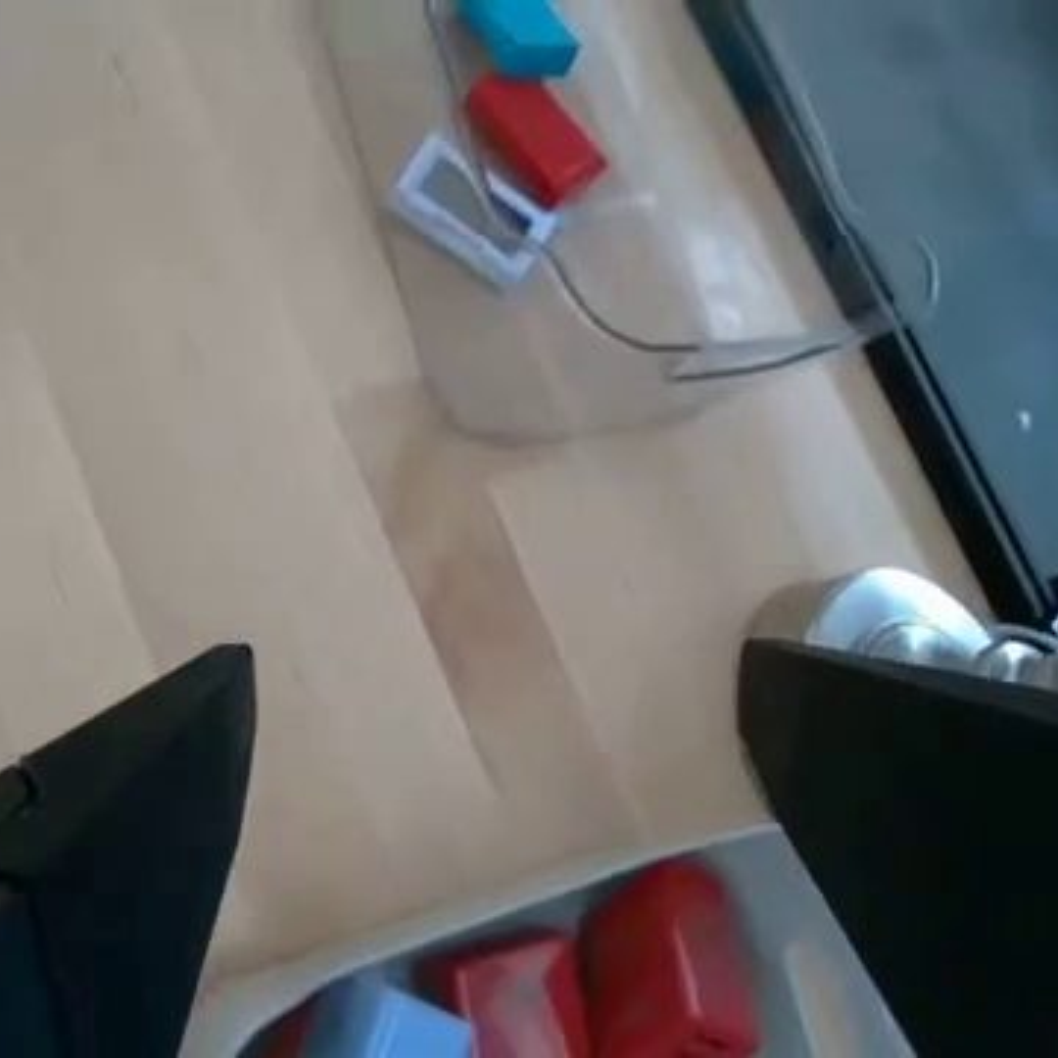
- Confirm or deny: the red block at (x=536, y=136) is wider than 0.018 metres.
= yes
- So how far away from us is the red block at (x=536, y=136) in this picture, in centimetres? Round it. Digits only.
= 41
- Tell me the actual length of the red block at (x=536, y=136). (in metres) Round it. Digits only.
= 0.06
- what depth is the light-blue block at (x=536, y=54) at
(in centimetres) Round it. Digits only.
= 40
